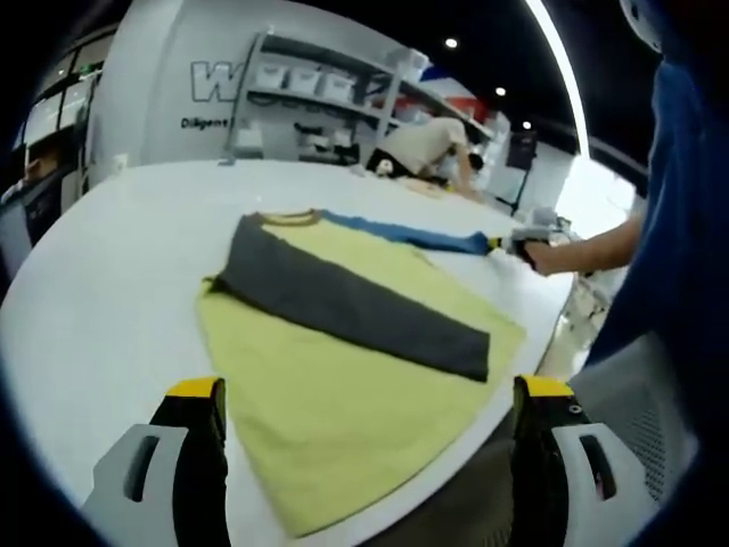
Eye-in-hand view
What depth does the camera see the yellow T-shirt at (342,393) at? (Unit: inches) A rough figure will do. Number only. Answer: 7
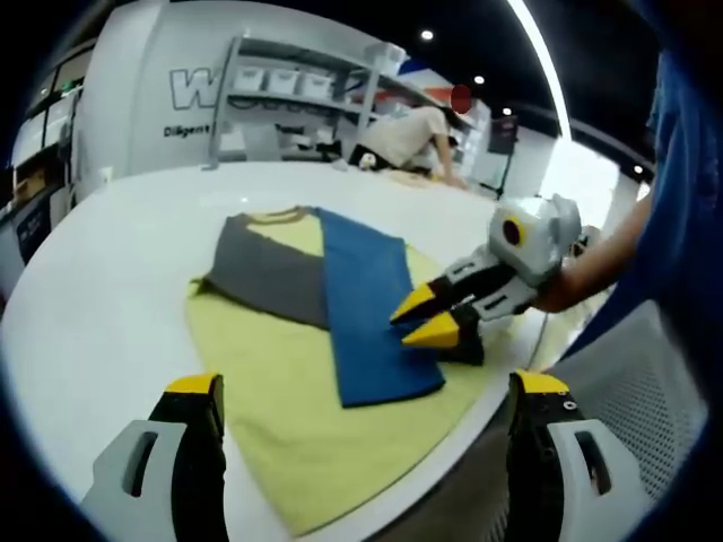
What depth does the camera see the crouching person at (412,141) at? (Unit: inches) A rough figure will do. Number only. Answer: 59
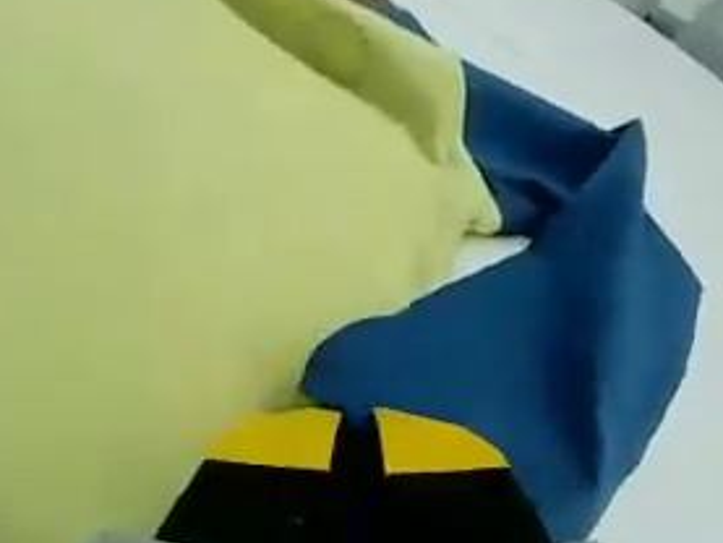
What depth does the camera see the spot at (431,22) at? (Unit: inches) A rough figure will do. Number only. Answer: 14
